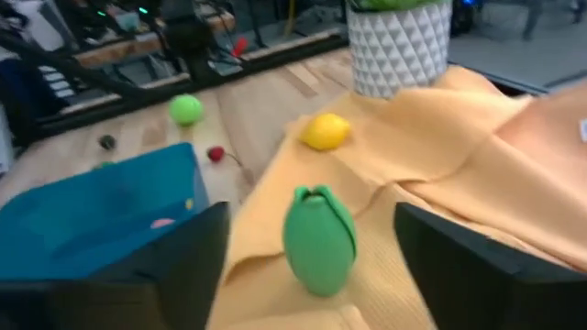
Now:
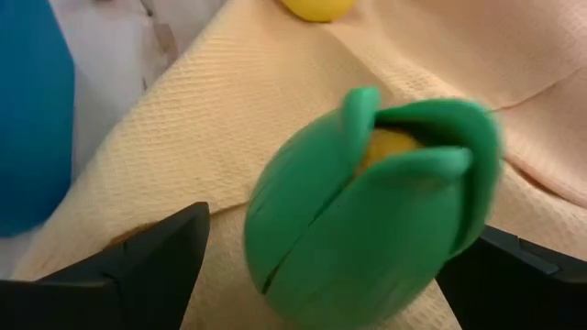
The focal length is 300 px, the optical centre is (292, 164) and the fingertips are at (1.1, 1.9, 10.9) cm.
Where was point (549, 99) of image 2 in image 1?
[473, 167]
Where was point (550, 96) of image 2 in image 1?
[473, 164]
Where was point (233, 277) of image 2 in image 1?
[289, 278]
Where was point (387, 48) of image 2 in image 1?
[367, 157]
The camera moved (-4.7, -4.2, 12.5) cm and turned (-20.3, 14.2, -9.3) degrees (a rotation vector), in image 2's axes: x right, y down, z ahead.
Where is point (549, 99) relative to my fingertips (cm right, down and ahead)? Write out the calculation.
Match in image 1: (473, 167)
Lens distortion: small
Without the rotation = (473, 167) rotated by (20.3, -14.2, 9.3) degrees = (394, 85)
Shift in x = 394 − 549 = -155 px
Pixels from centre = 394 − 292 = 102 px
Depth = (focal length × move right − pixels from centre × move ahead) / shift = (300 × (-4.7) − 102 × 12.5) / (-155) = (-1410 − 1275) / (-155) = -2685 / (-155) = 17.3 cm
Right of the camera ≈ 15.1 cm
Down from the camera ≈ -3.8 cm
From the fingertips = (right, down, depth) − fingertips = (15.1, -3.8, 17.3) − (1.1, 1.9, 10.9) = (14.0, -5.7, 6.4) cm
Between the fingers? no
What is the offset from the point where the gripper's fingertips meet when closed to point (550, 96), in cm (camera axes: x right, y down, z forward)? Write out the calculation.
Match in image 1: (473, 164)
Lens distortion: small
Without the rotation = (473, 164) rotated by (20.3, -14.2, 9.3) degrees = (395, 82)
Shift in x = 395 − 550 = -155 px
Pixels from centre = 395 − 292 = 103 px
Depth = (focal length × move right − pixels from centre × move ahead) / shift = (300 × (-4.7) − 103 × 12.5) / (-155) = (-1410 − 1287.5) / (-155) = -2697.5 / (-155) = 17.4 cm
Right of the camera ≈ 15.2 cm
Down from the camera ≈ -4.0 cm
From the fingertips = (right, down, depth) − fingertips = (15.2, -4.0, 17.4) − (1.1, 1.9, 10.9) = (14.1, -5.9, 6.5) cm
Between the fingers? no
